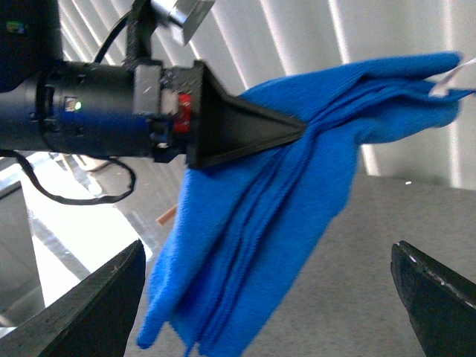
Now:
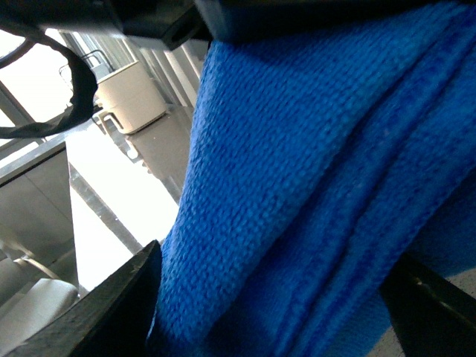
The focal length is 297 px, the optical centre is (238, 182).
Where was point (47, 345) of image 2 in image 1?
on the gripper
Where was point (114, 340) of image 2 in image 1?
on the gripper
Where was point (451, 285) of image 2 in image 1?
on the gripper
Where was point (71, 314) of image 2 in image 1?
on the gripper
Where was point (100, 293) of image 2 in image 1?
on the gripper
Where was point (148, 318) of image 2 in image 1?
on the gripper
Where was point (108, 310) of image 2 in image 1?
on the gripper
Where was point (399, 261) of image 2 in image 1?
on the gripper
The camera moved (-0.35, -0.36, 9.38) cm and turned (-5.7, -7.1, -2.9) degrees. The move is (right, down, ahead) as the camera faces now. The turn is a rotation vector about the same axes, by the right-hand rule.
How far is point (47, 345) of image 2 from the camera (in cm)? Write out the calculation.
Match in image 1: it moves with the camera, so can't triangulate
Estimated depth ≈ 5.7 cm
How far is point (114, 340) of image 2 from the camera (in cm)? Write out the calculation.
Match in image 1: it moves with the camera, so can't triangulate
Estimated depth ≈ 7.0 cm
